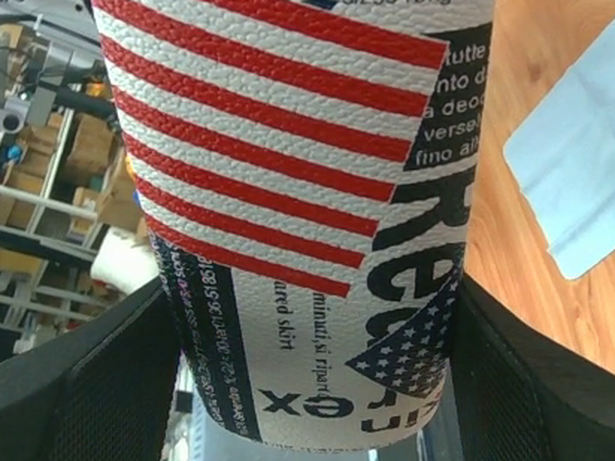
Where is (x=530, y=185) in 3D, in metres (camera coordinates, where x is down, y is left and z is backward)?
(-0.031, -0.152, -0.427)

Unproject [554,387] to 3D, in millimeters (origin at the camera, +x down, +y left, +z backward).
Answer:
(20, -31, -80)

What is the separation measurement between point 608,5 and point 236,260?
1.284ft

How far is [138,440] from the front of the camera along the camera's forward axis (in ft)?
0.38

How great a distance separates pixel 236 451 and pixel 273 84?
2.198ft

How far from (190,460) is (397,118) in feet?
2.62

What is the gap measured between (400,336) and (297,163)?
43mm

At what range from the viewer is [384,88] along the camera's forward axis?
94mm

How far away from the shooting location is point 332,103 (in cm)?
9.6

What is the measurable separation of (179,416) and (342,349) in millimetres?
824

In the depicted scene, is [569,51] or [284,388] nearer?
[284,388]

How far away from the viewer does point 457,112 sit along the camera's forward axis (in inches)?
3.84

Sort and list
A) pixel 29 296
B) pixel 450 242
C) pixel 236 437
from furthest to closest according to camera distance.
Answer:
1. pixel 29 296
2. pixel 236 437
3. pixel 450 242

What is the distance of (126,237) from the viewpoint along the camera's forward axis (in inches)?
169.64

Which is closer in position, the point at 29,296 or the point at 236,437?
the point at 236,437

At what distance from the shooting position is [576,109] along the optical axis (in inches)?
16.03

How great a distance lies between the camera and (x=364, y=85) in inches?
3.69

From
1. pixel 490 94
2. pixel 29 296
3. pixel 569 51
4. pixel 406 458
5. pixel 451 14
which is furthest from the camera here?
pixel 29 296

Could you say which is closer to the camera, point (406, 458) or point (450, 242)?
point (450, 242)

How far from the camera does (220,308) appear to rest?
0.12m

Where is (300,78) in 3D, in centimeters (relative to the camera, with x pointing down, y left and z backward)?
(-2.3, 0.1, -9.4)

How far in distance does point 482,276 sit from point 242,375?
340 millimetres

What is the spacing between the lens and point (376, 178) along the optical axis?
0.340ft
